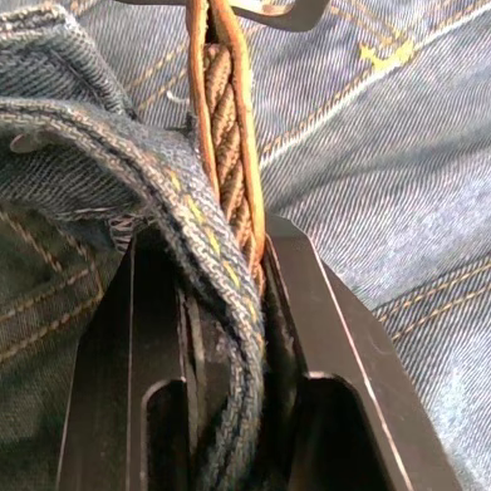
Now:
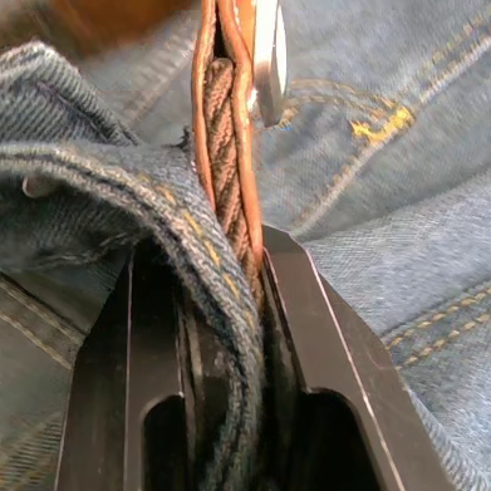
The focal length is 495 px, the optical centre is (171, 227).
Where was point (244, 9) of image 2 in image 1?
moved
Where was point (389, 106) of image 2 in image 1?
[398, 36]
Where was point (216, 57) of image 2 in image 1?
on the gripper
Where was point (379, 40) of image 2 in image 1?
out of view
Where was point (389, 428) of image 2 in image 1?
on the gripper
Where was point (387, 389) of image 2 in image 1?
on the gripper
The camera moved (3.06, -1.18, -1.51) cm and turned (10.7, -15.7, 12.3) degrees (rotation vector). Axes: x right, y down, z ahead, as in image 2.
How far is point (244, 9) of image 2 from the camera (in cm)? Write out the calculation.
Match in image 1: it moved, so can't triangulate
Estimated depth ~ 7.5 cm
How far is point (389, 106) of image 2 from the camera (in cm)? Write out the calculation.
Match in image 1: (398, 36)
Lens distortion: small
With the camera's turn undone = (398, 36) rotated by (-10.7, 15.7, -12.3) degrees = (521, 51)
Parallax in x = 521 - 389 = 132 px
Pixels from centre = 521 - 171 = 350 px
Depth = (focal length * move right - pixels from centre * move ahead) / parallax = (495 * 3.06 - 350 * (-1.51)) / 132 = (1514.7 - (-528.5)) / 132 = 2043.2 / 132 = 15.5 cm
